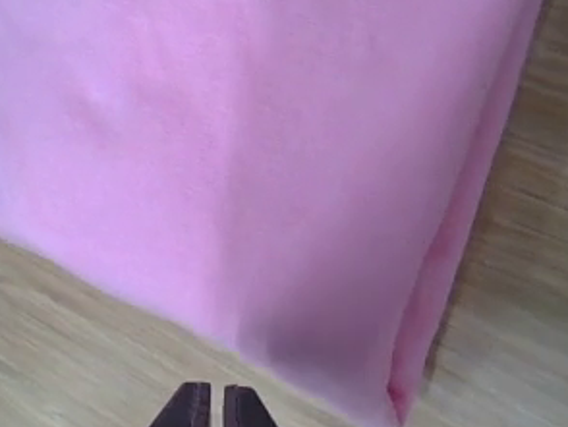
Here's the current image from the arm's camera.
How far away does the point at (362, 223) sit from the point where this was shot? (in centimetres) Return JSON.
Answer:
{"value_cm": 14.8}
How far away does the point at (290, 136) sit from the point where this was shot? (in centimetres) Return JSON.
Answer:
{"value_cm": 14.8}
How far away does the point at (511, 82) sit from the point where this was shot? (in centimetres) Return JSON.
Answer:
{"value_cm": 13.7}
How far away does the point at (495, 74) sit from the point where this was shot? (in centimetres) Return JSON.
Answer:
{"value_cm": 13.2}
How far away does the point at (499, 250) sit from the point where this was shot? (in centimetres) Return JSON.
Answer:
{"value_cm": 15.3}
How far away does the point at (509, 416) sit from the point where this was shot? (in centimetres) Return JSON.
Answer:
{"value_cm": 16.4}
